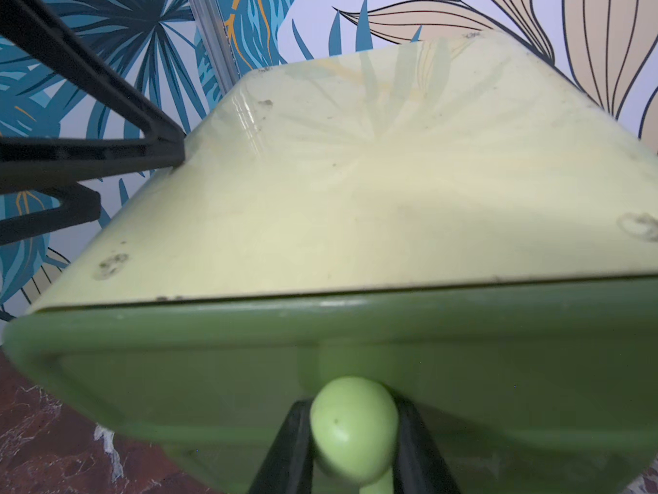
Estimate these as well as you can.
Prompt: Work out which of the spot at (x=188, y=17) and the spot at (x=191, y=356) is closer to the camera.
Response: spot at (x=191, y=356)

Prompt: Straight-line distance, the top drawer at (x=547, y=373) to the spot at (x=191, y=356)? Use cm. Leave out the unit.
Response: 8.9

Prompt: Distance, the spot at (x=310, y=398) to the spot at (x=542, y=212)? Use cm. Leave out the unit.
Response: 7.8

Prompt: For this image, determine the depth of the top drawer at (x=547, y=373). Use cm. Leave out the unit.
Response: 7.6

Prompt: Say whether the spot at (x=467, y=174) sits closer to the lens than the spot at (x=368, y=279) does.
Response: no

